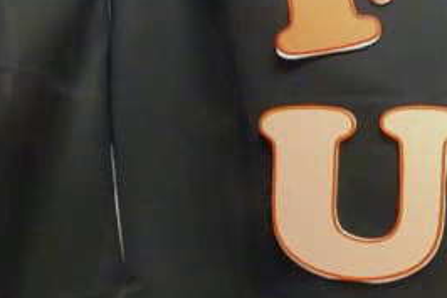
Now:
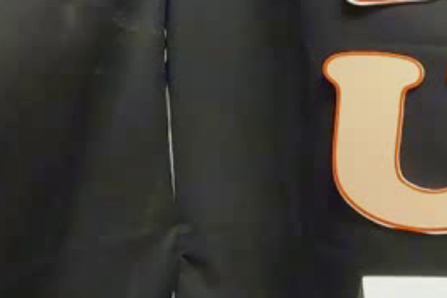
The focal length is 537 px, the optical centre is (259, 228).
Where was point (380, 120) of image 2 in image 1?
[316, 173]
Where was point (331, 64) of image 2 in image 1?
[266, 120]
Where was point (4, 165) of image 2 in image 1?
out of view
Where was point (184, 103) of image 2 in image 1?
[128, 162]
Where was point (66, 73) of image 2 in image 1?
[5, 138]
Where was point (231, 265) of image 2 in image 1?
out of view
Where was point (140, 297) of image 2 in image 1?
out of view
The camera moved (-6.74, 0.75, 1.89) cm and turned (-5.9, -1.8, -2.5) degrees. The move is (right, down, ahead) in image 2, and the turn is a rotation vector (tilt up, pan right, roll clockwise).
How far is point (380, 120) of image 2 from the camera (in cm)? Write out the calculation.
In image 1: (316, 173)
Lens distortion: too large to triangulate
Depth ≈ 82.2 cm
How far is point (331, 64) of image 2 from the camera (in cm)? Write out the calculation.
In image 1: (266, 120)
Lens distortion: too large to triangulate
Depth ≈ 83.8 cm
